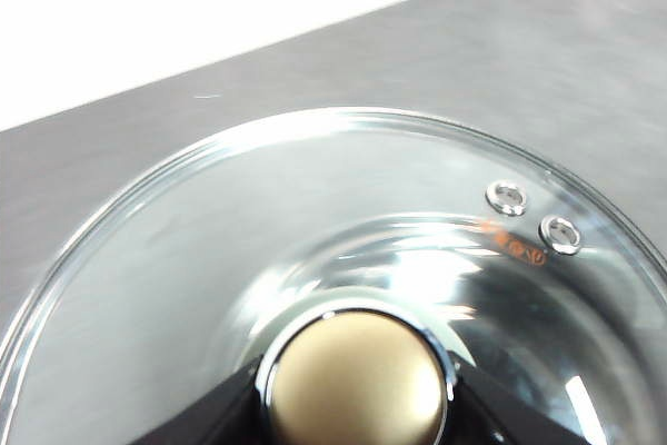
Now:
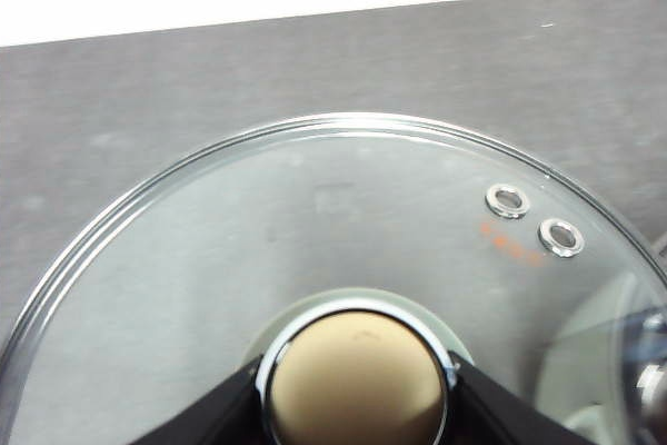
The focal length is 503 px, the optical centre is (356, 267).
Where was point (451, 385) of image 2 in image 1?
on the gripper
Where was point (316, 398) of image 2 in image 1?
moved
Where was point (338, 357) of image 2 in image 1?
moved
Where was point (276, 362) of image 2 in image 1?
moved
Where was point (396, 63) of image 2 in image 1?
[97, 163]
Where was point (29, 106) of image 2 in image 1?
out of view
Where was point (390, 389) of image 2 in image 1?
moved
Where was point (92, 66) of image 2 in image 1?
out of view
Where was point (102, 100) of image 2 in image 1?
out of view
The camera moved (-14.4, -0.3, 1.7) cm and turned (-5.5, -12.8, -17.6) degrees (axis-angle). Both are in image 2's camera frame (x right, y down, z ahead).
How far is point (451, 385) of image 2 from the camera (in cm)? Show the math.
Same point in image 1: it moves with the camera, so can't triangulate
Depth ~ 11.3 cm
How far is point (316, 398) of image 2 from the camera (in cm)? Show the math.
Same point in image 1: it moved, so can't triangulate
Depth ~ 10.5 cm
